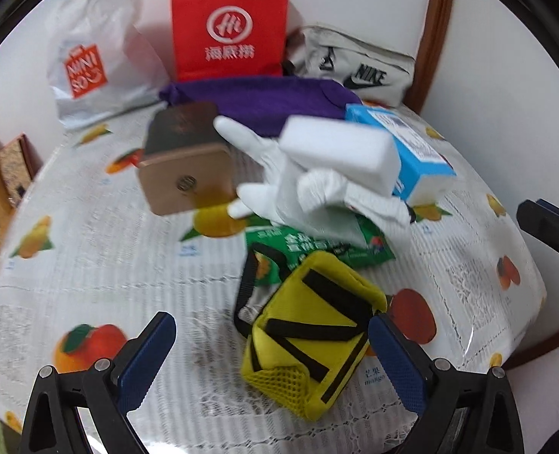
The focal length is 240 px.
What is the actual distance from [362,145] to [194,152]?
124 mm

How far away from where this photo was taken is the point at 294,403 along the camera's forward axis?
0.339 feet

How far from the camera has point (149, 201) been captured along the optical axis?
188 mm

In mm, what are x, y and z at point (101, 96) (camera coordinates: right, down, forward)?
(-325, -255, 290)

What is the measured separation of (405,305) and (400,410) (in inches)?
3.51

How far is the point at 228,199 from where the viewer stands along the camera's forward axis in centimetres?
21.9

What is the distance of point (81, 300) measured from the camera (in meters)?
0.138

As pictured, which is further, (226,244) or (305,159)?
(226,244)

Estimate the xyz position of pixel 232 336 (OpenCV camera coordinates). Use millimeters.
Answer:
(-32, 74, 145)

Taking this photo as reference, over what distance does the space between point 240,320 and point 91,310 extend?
0.126 meters

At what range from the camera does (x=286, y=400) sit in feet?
0.349

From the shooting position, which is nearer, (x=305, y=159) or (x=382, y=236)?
(x=305, y=159)

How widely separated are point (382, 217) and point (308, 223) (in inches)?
2.10

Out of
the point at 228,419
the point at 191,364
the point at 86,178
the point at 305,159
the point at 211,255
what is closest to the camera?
the point at 228,419

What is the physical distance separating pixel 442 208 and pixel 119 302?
0.381 metres

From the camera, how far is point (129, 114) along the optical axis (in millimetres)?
355

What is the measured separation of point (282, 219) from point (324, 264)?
44 mm

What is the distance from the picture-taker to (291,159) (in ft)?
0.563

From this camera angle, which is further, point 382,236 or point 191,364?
point 382,236

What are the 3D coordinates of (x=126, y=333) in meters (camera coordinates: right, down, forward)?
(-0.112, 0.076, 0.132)

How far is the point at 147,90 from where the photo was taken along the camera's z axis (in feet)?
1.146

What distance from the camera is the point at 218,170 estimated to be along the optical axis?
19.1 cm

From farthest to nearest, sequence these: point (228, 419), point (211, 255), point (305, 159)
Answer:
point (211, 255) → point (305, 159) → point (228, 419)
